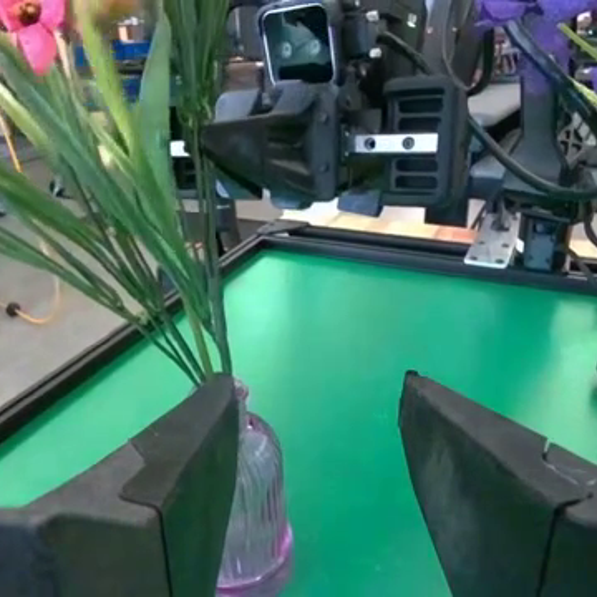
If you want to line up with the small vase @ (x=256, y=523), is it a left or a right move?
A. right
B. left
B
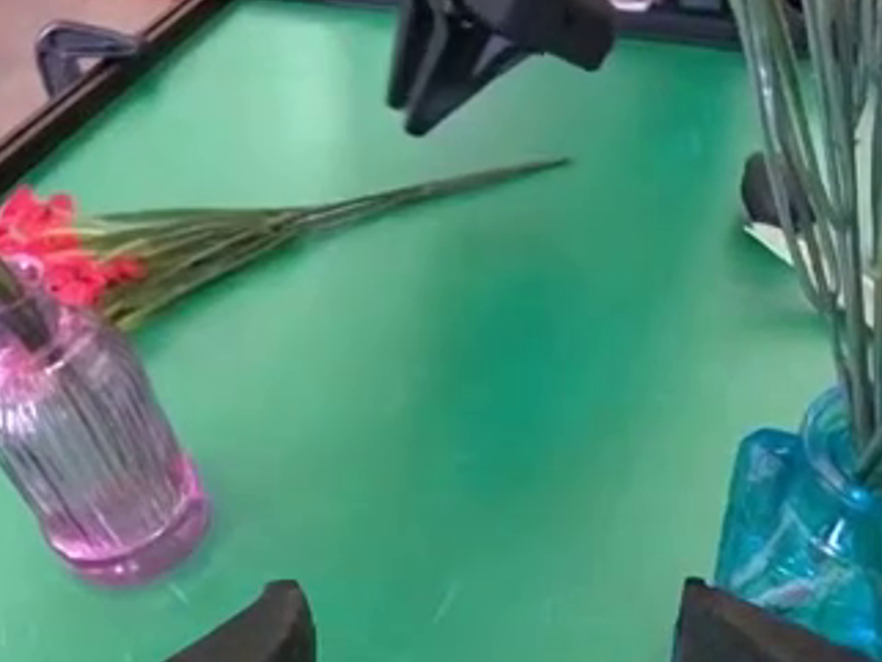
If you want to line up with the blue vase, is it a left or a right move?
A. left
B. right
B
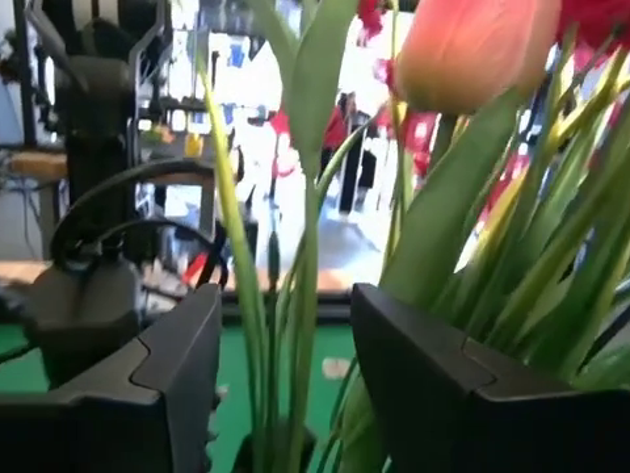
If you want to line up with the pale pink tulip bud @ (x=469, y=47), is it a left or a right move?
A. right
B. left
A
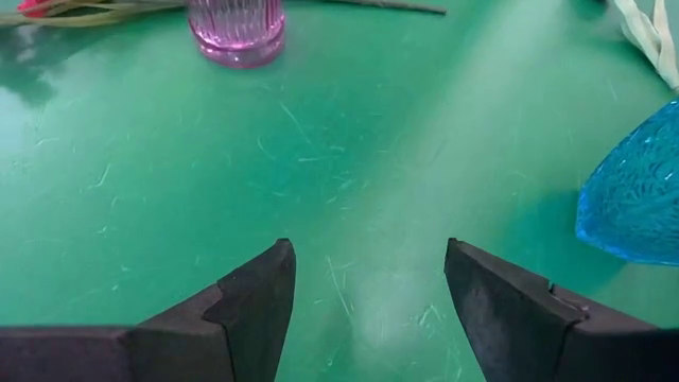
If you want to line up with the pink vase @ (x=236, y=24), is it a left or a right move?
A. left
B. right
A
